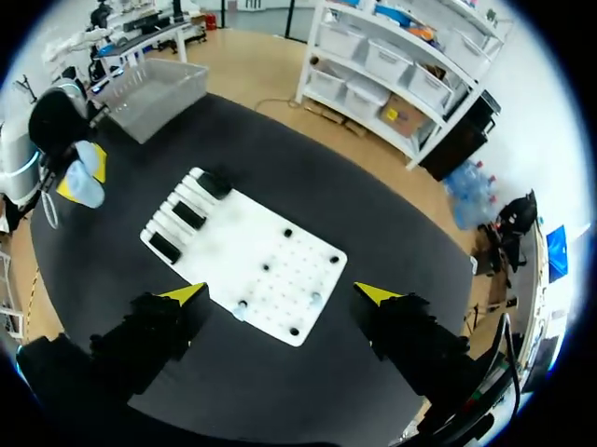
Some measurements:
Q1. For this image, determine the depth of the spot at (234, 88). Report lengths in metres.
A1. Approx. 1.549 metres

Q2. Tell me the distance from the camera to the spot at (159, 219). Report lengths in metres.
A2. Approx. 0.271 metres

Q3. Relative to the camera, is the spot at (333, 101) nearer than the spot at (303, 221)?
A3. No

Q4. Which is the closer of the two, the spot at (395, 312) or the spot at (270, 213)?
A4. The spot at (395, 312)

